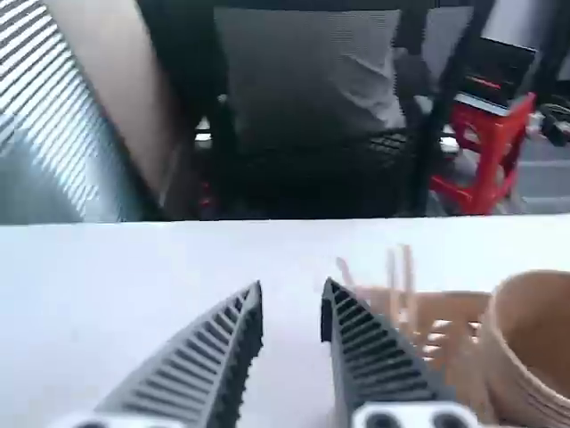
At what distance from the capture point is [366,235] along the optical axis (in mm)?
480

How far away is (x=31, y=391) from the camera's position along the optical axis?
14.36 inches

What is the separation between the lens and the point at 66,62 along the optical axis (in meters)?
0.87

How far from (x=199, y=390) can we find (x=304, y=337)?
0.32 meters

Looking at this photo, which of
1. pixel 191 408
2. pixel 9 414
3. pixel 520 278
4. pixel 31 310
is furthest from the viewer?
pixel 31 310

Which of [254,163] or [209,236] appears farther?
[254,163]

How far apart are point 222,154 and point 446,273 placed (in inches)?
19.53

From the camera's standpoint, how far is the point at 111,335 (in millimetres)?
402

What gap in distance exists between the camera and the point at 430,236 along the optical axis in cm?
47.3

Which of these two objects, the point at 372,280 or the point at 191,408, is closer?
the point at 191,408

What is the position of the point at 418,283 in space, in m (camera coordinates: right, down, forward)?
(0.143, 0.072, 0.427)

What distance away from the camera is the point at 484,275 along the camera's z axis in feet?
1.41

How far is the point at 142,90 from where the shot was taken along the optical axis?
1.14 meters

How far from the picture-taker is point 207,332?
0.328 feet

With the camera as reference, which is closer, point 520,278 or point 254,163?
point 520,278

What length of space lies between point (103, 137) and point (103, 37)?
243 millimetres

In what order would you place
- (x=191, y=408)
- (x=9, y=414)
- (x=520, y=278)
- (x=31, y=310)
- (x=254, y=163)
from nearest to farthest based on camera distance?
(x=191, y=408) < (x=520, y=278) < (x=9, y=414) < (x=31, y=310) < (x=254, y=163)

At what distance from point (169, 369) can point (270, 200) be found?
2.371 ft

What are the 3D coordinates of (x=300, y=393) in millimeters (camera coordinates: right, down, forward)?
(15, 155, 350)

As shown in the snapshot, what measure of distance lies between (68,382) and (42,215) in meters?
0.56

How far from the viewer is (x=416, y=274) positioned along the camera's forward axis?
436 millimetres

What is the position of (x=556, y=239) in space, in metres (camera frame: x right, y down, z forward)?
(0.311, 0.028, 0.460)

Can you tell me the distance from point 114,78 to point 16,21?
28.6 centimetres
